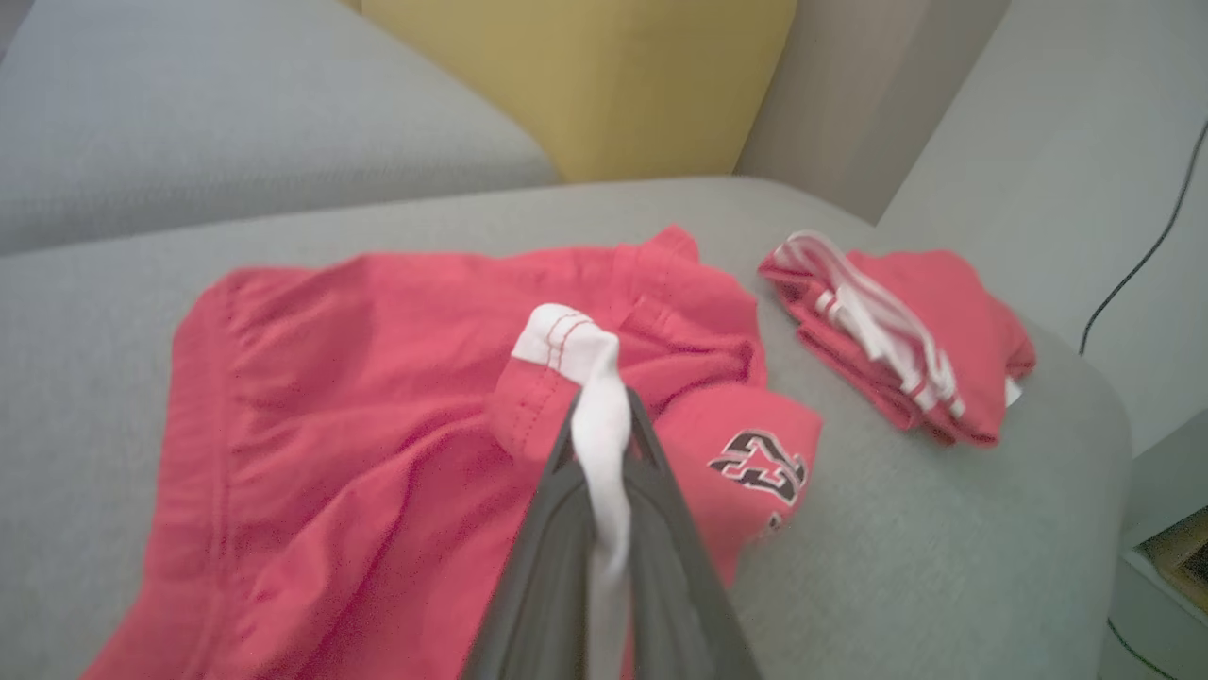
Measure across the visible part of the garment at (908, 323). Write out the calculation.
Actual size ≈ 14.7 cm
Opposite edges: (804, 231), (1005, 409)
Size in pixels = √((1005 − 804)² + (409 − 231)²) = 268 px
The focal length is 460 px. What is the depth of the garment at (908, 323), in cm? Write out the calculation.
Depth = focal length × actual size / size in pixels = 460 × 14.7 / 268 = 25.2 cm
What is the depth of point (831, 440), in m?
0.233
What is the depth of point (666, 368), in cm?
20.5
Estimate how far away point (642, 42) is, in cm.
53.0
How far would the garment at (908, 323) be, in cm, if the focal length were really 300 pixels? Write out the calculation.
Depth = focal length × actual size / size in pixels = 300 × 14.7 / 268 = 16.5 cm
